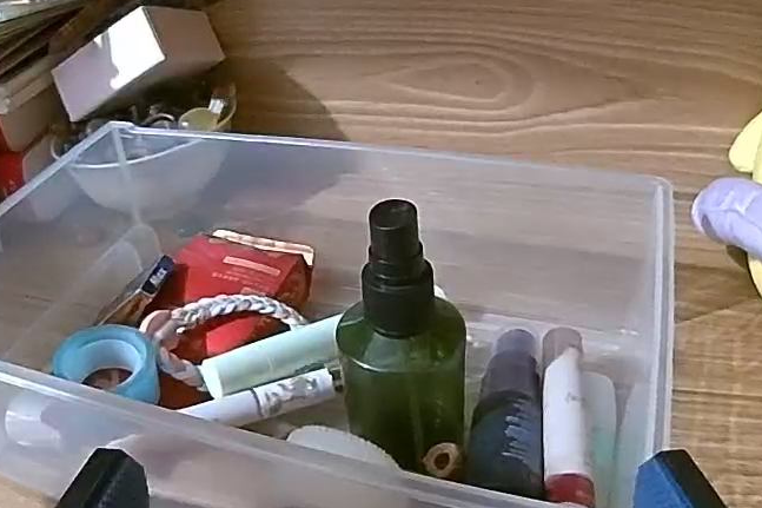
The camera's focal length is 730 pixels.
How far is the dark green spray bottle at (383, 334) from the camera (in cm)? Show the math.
True size: about 4.0 cm
Edge pixels: (337, 334), (465, 334)
Size in pixels = 465 - 337 = 128 px
Depth = focal length * true size / size in pixels = 730 * 4.0 / 128 = 22.8 cm
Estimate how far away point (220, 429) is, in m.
0.174
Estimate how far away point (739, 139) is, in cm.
35.2
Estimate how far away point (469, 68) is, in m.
0.388
